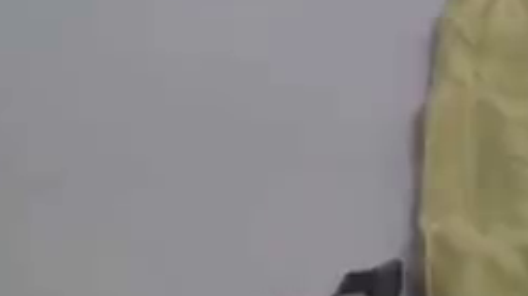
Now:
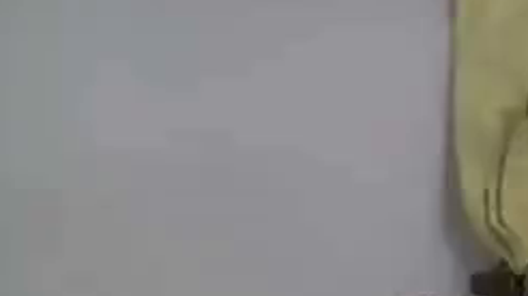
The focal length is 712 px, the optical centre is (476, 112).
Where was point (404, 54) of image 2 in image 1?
out of view
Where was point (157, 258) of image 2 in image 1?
[252, 57]
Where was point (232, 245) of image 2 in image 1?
[301, 50]
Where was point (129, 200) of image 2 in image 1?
[226, 28]
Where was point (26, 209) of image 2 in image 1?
[158, 33]
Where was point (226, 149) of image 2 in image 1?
out of view
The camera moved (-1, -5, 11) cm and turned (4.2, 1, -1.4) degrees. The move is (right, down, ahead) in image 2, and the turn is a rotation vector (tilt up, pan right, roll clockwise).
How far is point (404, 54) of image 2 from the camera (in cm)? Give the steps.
Same point in image 1: out of view, so can't triangulate
Depth ≈ 35.4 cm
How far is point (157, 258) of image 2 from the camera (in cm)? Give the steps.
Same point in image 1: (252, 57)
Lens distortion: small
With the camera's turn undone = (252, 57) rotated by (-4.2, -1, 1.4) degrees = (240, 104)
Disparity in y = 104 − 258 = -154 px
Pixels from centre = 104 − 112 = -8 px
Depth = (focal length × move down − pixels from centre × move ahead) / disparity = (712 × (-5) − (-8) × 11) / (-154) = (-3560 − (-88)) / (-154) = -3472 / (-154) = 22.5 cm
